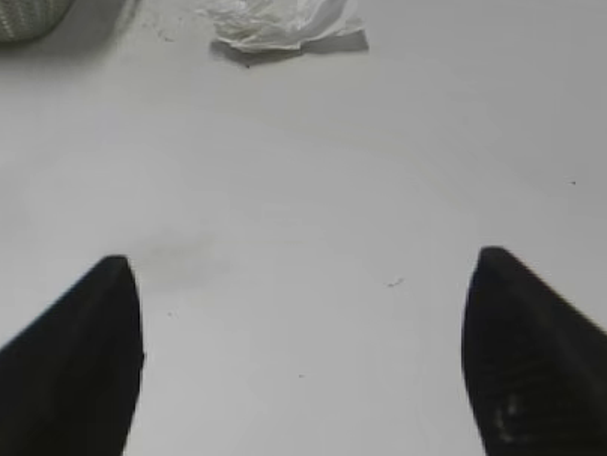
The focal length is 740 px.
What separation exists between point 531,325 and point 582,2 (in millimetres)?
442

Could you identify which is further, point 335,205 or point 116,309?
point 335,205

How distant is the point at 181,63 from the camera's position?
0.444m

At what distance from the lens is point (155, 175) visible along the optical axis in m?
0.399

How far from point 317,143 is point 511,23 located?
0.161 m

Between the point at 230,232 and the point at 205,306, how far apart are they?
42 mm

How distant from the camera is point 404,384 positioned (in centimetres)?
33.8

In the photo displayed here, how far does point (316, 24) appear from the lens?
1.426 feet

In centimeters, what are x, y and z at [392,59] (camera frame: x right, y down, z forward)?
(5.5, -10.4, 44.7)

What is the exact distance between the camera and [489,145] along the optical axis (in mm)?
412

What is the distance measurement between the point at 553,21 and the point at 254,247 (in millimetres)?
251

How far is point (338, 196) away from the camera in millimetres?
393

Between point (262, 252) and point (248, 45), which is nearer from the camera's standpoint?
point (262, 252)

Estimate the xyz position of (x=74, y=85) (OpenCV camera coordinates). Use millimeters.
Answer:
(-136, -85, 434)

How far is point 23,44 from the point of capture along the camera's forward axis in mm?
452

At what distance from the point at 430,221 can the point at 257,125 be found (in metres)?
0.113

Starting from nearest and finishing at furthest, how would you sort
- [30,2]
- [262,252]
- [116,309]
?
1. [116,309]
2. [262,252]
3. [30,2]

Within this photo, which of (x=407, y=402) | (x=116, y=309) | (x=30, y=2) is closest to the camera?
(x=116, y=309)

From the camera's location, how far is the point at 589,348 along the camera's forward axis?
9.0 centimetres

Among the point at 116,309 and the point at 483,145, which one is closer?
the point at 116,309

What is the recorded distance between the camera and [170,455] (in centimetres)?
32.2

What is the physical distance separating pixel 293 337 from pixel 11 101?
220mm

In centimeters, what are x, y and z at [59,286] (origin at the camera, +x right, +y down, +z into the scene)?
(-11.8, 2.8, 36.3)
